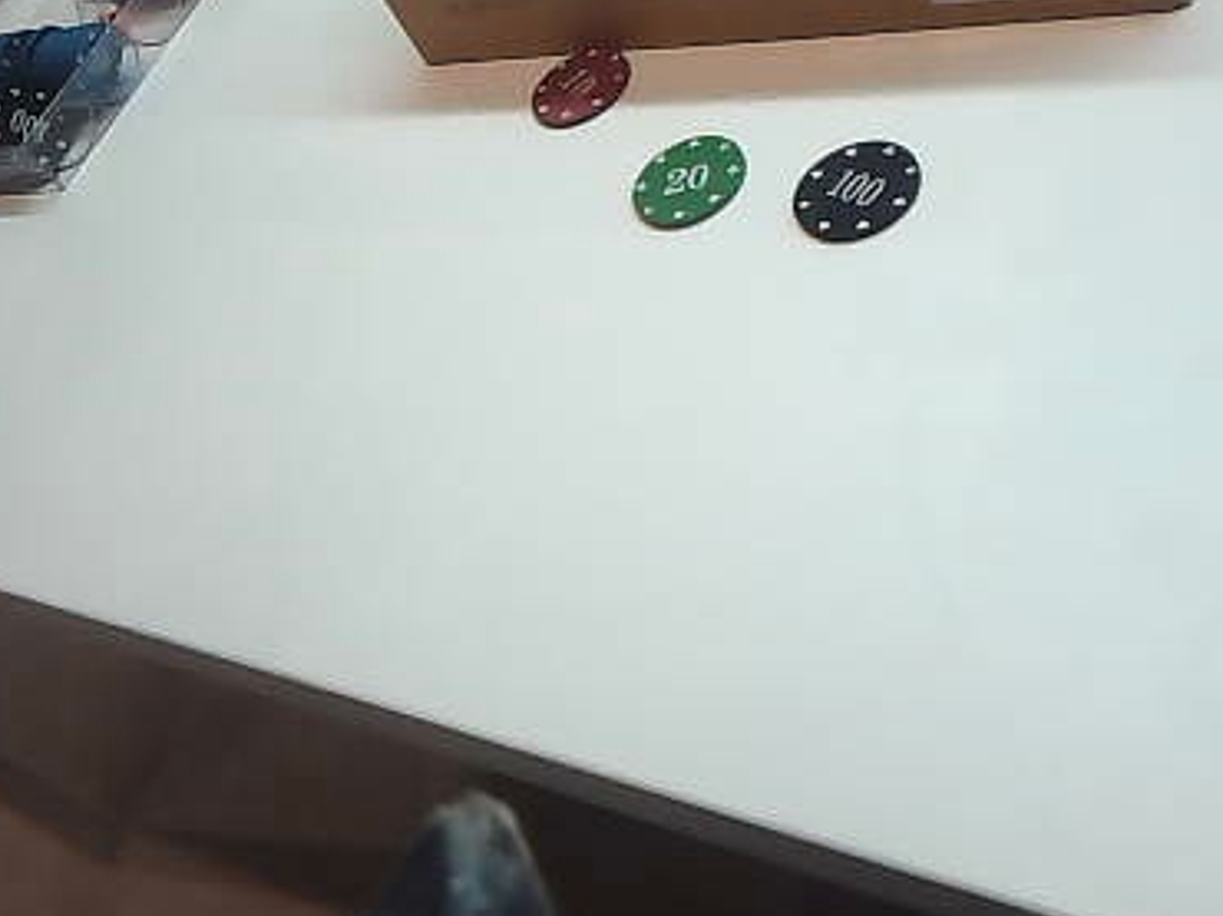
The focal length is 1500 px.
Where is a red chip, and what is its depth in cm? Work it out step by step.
Position in the image: (580, 84)
Edge pixels: (536, 117), (622, 60)
Apparent span = √((622 − 536)² + (117 − 60)²) = 103 px
True span ≈ 3.7 cm
Distance = focal length × true span ÷ apparent span = 1500 × 3.7 ÷ 103 = 53.9 cm
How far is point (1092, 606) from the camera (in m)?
0.32
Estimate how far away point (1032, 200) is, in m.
0.41
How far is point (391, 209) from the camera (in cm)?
54.0
